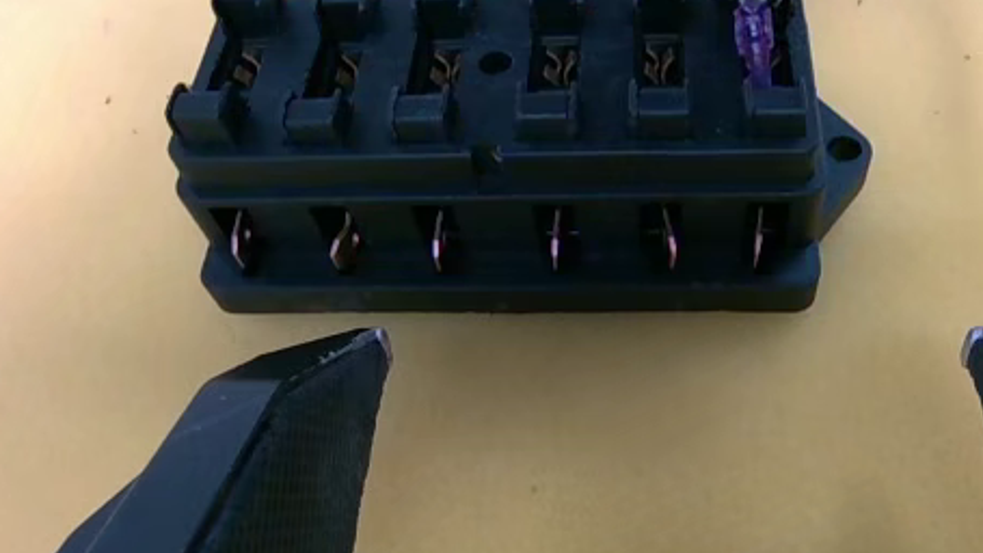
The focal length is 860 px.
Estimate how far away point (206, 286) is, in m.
0.128
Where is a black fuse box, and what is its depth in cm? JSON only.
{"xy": [558, 141], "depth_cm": 11.2}
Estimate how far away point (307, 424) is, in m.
0.078
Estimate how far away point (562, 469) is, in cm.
11.7
